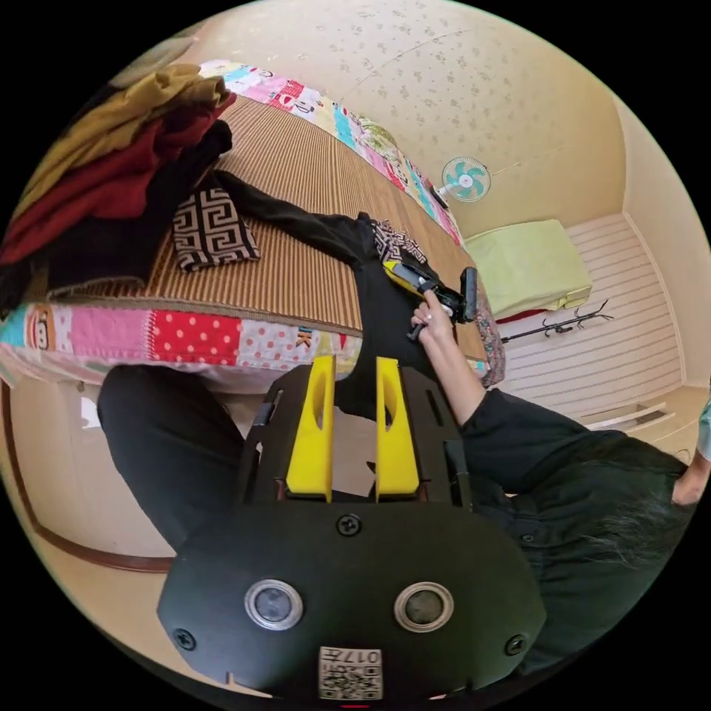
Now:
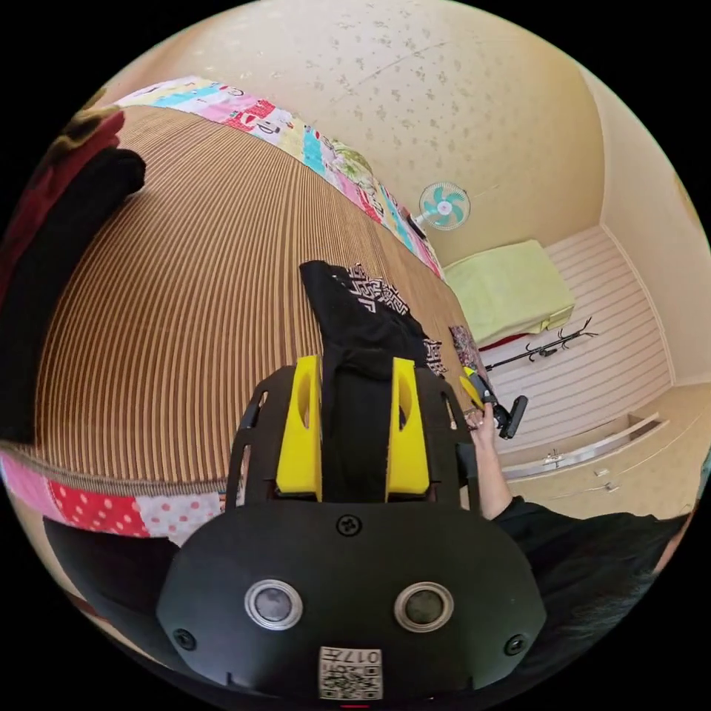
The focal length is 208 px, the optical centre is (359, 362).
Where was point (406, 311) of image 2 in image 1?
[425, 261]
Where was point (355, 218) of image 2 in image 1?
[383, 185]
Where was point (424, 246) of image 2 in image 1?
[446, 215]
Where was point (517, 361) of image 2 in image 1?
[533, 335]
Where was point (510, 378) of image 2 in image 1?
[526, 352]
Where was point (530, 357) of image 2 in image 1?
[546, 332]
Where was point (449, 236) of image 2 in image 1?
[471, 208]
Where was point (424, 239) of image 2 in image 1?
[445, 209]
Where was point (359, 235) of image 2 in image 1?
[386, 200]
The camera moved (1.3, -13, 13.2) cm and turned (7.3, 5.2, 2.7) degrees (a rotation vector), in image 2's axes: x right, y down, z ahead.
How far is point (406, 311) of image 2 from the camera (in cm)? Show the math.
In image 1: (425, 261)
Lens distortion: too large to triangulate
Depth: about 60.8 cm
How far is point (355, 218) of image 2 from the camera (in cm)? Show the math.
In image 1: (383, 185)
Lens distortion: too large to triangulate
Depth: about 68.5 cm
